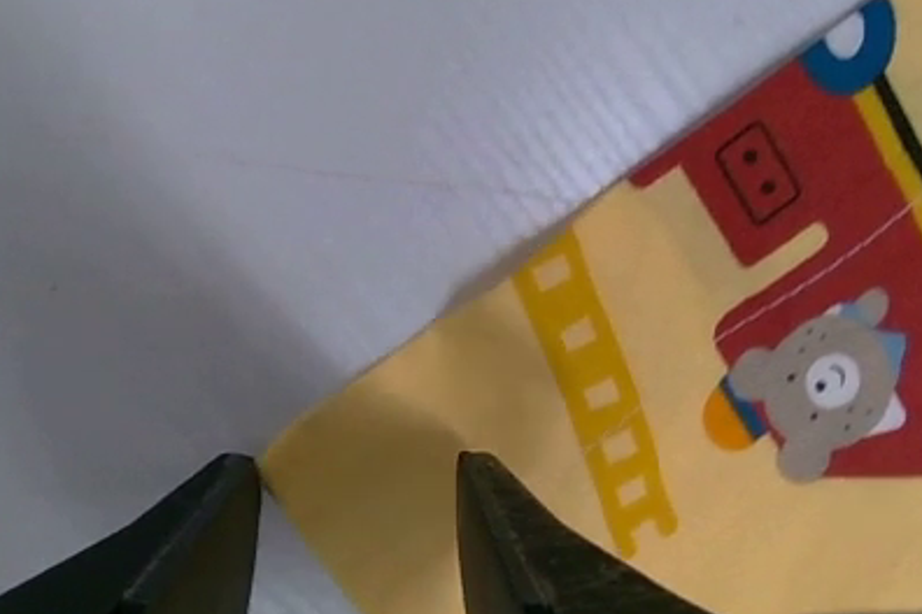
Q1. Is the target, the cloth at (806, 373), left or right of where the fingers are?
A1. right

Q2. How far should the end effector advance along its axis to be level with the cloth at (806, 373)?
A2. 16 millimetres

